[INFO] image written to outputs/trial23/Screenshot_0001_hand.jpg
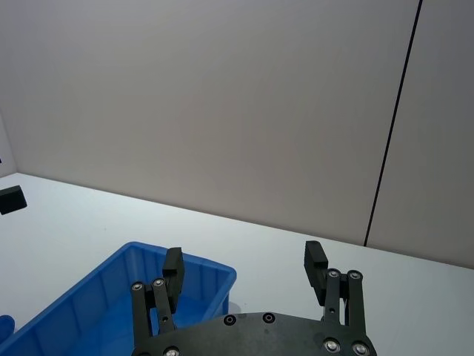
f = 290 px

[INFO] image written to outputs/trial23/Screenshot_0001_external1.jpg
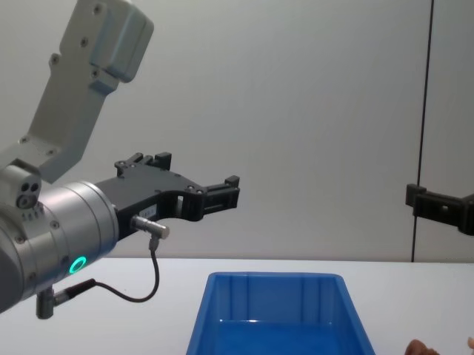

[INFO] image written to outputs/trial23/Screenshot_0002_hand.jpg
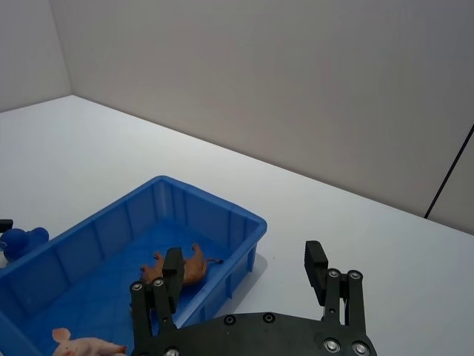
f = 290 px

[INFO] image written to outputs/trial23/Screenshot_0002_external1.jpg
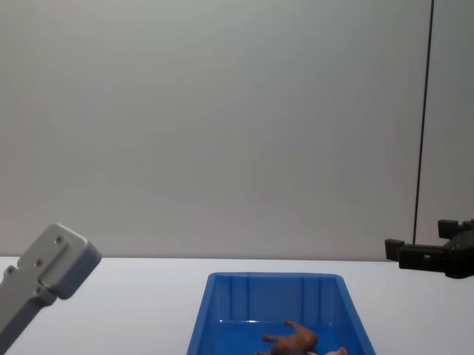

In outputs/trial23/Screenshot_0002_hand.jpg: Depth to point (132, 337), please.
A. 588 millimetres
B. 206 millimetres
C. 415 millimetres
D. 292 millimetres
D. 292 millimetres
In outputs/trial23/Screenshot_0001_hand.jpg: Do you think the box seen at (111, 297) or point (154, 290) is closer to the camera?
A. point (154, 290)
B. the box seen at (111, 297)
A. point (154, 290)
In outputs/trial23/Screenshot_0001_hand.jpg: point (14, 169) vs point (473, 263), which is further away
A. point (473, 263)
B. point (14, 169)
B. point (14, 169)
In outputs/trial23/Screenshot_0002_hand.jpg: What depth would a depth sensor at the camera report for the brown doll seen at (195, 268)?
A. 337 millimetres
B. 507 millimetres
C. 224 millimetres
A. 337 millimetres
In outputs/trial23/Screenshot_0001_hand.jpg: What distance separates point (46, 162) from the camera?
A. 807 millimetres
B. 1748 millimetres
A. 807 millimetres
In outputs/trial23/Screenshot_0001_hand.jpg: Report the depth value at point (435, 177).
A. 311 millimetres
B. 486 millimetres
B. 486 millimetres
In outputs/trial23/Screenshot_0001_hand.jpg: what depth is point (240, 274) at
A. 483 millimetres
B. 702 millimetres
A. 483 millimetres
